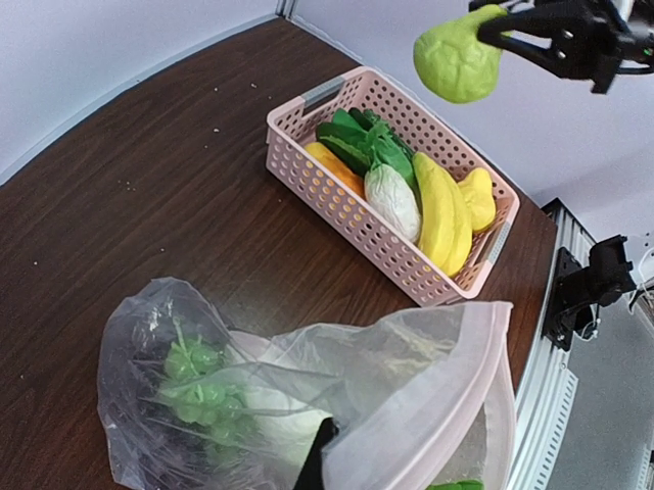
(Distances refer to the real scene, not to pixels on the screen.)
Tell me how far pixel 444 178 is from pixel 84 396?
0.446m

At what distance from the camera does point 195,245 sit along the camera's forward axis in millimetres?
350

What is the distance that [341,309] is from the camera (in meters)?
0.375

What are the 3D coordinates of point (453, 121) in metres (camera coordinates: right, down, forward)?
(0.237, -0.270, 0.634)

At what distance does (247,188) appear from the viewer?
0.398 m

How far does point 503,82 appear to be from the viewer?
51.8cm

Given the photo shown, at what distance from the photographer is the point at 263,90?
1.556ft

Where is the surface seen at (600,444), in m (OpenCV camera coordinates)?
(0.457, 0.327, 0.410)

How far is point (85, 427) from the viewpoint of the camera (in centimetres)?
23.9

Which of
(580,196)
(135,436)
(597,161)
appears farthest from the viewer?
(580,196)

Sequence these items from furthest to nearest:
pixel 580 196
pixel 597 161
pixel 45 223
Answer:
pixel 580 196 > pixel 597 161 > pixel 45 223

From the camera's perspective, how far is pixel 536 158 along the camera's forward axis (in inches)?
23.03

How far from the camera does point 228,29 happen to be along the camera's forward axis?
53.0 cm

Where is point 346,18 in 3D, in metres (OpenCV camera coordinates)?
(0.022, -0.472, 0.577)

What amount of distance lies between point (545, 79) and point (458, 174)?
268 mm

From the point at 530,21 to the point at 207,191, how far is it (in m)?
0.363

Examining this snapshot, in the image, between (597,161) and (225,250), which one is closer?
(225,250)

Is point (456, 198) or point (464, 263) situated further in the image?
point (464, 263)

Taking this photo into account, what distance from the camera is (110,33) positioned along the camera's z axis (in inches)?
13.02

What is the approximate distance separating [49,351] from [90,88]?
1.181ft

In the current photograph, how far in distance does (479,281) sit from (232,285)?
0.856 feet

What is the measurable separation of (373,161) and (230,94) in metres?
0.260
